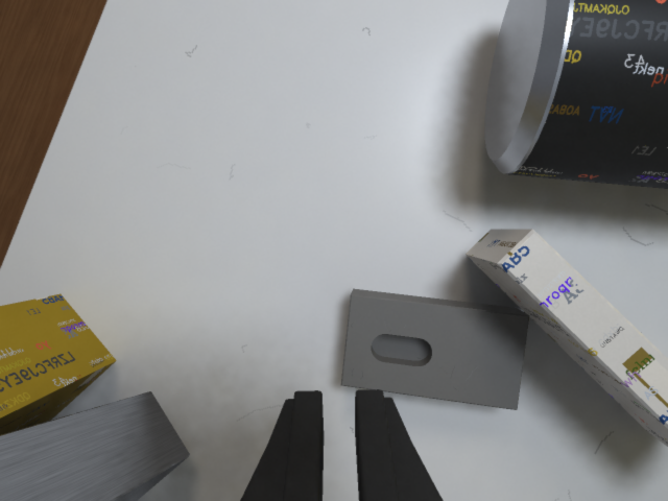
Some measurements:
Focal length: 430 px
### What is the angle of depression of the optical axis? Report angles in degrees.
83

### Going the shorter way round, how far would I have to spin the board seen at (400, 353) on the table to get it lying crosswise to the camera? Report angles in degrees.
6

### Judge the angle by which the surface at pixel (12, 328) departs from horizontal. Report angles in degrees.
90

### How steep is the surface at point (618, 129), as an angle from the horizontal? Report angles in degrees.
47

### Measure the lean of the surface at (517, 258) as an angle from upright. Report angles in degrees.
89

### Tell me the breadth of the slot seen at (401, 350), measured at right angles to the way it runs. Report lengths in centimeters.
1.1

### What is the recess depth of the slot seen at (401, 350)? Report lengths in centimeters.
0.7

